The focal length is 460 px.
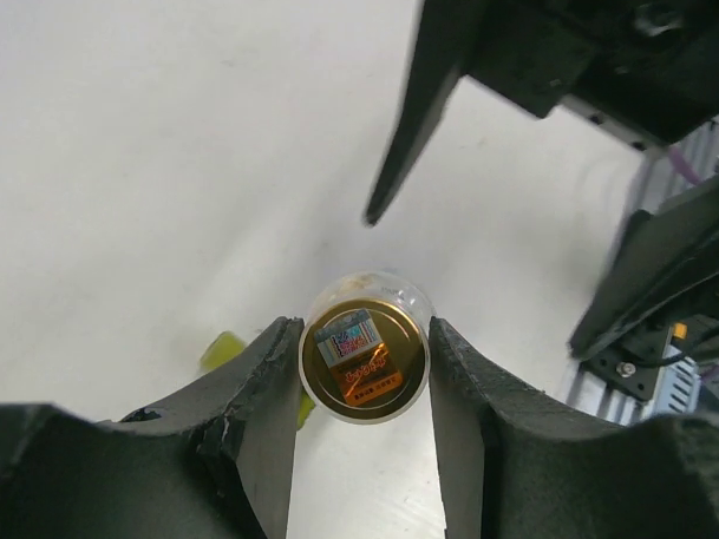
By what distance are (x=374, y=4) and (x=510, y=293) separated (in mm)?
353

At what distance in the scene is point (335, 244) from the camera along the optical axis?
395 mm

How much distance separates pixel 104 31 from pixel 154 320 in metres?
0.280

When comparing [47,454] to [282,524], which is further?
[282,524]

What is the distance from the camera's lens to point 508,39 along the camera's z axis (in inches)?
6.55

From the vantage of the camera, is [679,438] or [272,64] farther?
[272,64]

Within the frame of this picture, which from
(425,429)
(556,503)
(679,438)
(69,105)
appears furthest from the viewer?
(69,105)

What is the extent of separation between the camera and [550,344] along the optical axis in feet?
1.328

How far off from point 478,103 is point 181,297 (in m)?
0.359

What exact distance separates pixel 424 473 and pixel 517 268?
201 millimetres

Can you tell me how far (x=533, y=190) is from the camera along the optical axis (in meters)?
0.465

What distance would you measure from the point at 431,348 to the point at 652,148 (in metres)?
0.123

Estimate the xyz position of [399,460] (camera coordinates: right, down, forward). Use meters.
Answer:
(0.030, 0.142, 0.341)

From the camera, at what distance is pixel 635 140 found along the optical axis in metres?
0.178

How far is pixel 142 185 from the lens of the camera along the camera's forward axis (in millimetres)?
376

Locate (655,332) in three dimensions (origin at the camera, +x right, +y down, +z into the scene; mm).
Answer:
(277, 58, 424)

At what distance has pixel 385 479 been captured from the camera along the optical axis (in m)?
0.334

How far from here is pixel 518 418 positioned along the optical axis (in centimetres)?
7.1

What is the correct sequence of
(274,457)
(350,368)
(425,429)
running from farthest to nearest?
(425,429) > (350,368) > (274,457)

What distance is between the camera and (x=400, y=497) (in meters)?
0.332

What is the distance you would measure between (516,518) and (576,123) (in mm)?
543

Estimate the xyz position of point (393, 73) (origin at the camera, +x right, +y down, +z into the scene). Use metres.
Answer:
(0.036, -0.204, 0.481)

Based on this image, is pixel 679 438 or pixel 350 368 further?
pixel 350 368
